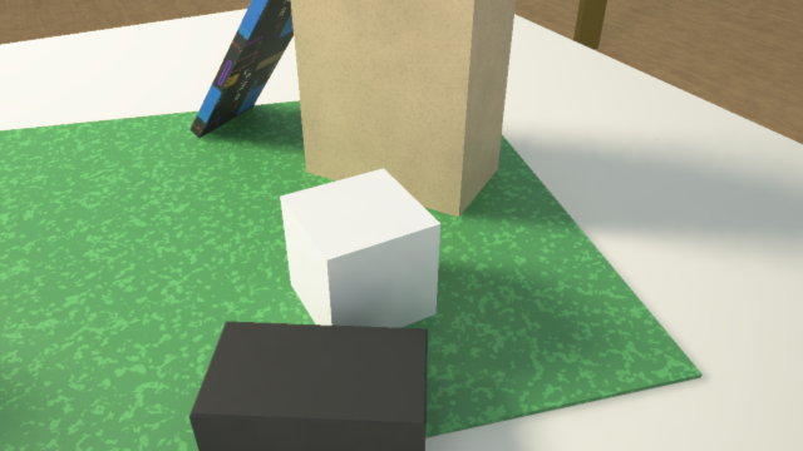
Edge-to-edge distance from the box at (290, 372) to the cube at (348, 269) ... 0.006 m
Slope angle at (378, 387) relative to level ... 0 deg
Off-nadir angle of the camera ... 55 deg
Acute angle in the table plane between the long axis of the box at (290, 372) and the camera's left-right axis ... 3 deg
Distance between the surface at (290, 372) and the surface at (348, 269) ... 0.041 m
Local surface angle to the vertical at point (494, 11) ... 0 deg
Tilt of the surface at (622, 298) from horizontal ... 0 deg
